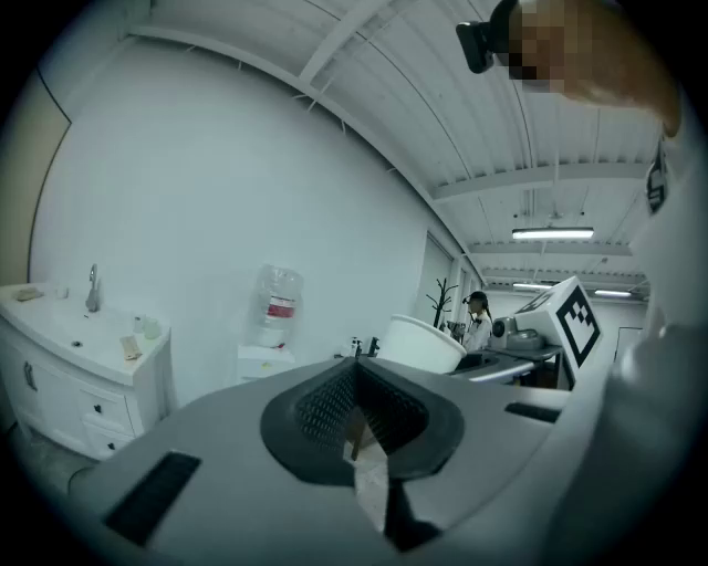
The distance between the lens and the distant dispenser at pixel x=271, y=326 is 0.78m.
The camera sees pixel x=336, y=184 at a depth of 1.27m.
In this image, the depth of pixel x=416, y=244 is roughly 2.07m.
